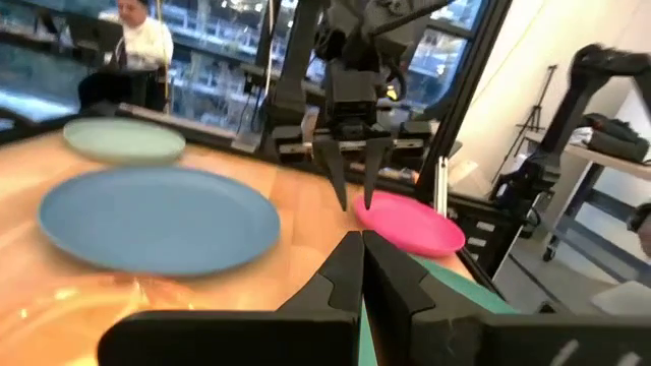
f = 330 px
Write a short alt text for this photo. Robot arms around a wooden table set with colourful plates, seen from a gripper's camera.
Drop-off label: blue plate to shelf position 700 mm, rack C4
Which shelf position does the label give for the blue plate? 700 mm
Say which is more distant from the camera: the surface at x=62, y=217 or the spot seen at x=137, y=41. The spot seen at x=137, y=41
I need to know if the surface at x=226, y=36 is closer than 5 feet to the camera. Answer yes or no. No
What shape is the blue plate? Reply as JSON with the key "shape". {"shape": "round"}
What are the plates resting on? a wooden tabletop
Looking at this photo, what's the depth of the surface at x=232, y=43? Roughly 9.6 feet
